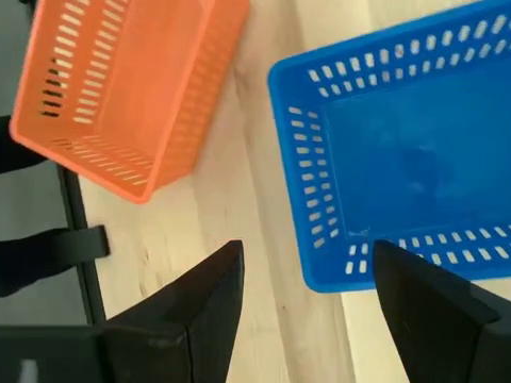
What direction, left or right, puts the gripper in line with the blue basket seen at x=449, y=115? Relative to my fingers, the blue basket seen at x=449, y=115 is on my right.
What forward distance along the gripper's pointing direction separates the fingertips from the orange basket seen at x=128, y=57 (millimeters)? Projected onto the approach axis, the distance from the fingertips to the orange basket seen at x=128, y=57 comes to 180 millimeters.
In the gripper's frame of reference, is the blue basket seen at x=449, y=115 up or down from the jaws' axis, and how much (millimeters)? The up/down offset of the blue basket seen at x=449, y=115 from the tool axis, in the gripper's own frame, is 29 millimeters up.
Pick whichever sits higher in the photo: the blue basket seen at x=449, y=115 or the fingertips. The blue basket seen at x=449, y=115 is higher in the photo.
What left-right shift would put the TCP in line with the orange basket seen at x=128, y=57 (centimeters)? The horizontal offset in the image from the tool tip to the orange basket seen at x=128, y=57 is 12.4 centimeters left.
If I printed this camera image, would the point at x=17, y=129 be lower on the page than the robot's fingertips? No.
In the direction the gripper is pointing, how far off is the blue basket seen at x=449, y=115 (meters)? The along-axis distance from the fingertips to the blue basket seen at x=449, y=115 works out to 0.103 meters.
